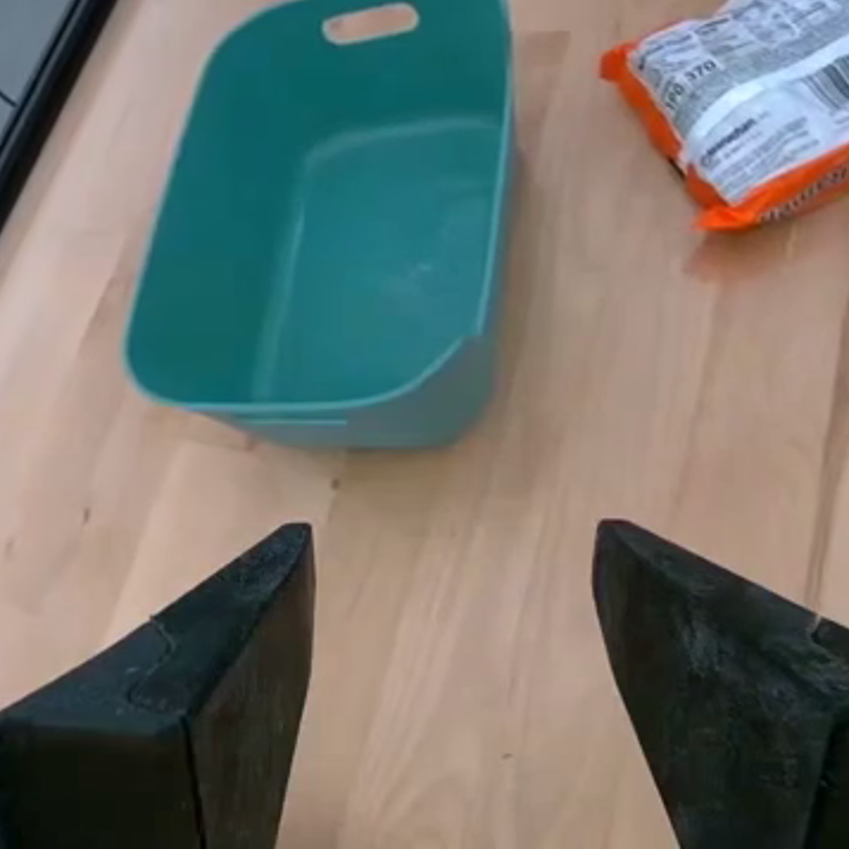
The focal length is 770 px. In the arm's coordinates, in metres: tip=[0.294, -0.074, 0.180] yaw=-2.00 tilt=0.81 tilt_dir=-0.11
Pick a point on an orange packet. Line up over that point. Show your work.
Orange packet: at (831, 93)
Where the gripper would land: (589, 684)
Gap right in the picture: about 0.117 m
Gap up in the picture: about 0.206 m
Picture right, in the arm's axes = (cos(yaw), sin(yaw)) = (cos(-2.00), sin(-2.00)) = (-0.416, -0.909)
Picture up, in the arm's axes = (-sin(yaw), cos(yaw)) = (0.909, -0.416)
Move = gap right * picture right + gap up * picture up = 0.117 * (-0.416, -0.909) + 0.206 * (0.909, -0.416) = (0.139, -0.192) m
Target = tip + move = (0.294, -0.074) + (0.139, -0.192) = (0.433, -0.266) m
Length of the move = sqrt(0.139^2 + (-0.192)^2) = 0.237 m
Already lined up (within 0.02 m)? 0.237 >= 0.02, so no
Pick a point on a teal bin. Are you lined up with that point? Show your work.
Teal bin: at (336, 231)
Where the gripper would land: (589, 684)
Gap right in the picture: about -0.104 m
Gap up in the picture: about 0.226 m
Picture right, in the arm's axes = (cos(yaw), sin(yaw)) = (cos(-2.00), sin(-2.00)) = (-0.416, -0.909)
Picture up, in the arm's axes = (-sin(yaw), cos(yaw)) = (0.909, -0.416)
Move = gap right * picture right + gap up * picture up = -0.104 * (-0.416, -0.909) + 0.226 * (0.909, -0.416) = (0.249, 0.001) m
Target = tip + move = (0.294, -0.074) + (0.249, 0.001) = (0.543, -0.073) m
Length of the move = sqrt(0.249^2 + 0.001^2) = 0.249 m
Lined up (within 0.02 m)? 0.249 >= 0.02, so no
